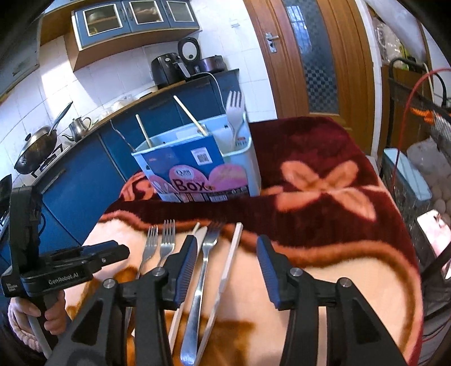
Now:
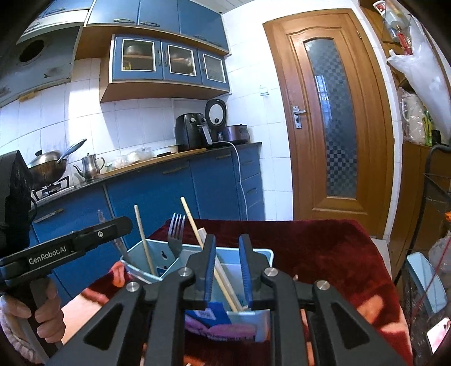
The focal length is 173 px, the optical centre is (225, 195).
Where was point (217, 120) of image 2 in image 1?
[191, 56]
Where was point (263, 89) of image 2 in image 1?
[233, 21]
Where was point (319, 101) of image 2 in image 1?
[292, 27]
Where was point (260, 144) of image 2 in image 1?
[237, 70]
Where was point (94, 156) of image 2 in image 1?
[79, 119]
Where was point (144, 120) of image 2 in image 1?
[120, 73]
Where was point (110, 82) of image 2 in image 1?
[81, 49]
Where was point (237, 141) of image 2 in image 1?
[214, 70]
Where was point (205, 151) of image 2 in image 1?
[185, 83]
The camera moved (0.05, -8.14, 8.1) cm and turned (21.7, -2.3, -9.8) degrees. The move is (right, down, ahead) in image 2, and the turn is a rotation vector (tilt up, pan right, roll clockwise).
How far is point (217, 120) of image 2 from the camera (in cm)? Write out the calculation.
Match in image 1: (191, 56)
Lens distortion: too large to triangulate
Estimated depth ≈ 146.9 cm
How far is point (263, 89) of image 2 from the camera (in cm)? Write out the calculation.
Match in image 1: (233, 21)
Lens distortion: too large to triangulate
Estimated depth ≈ 124.7 cm
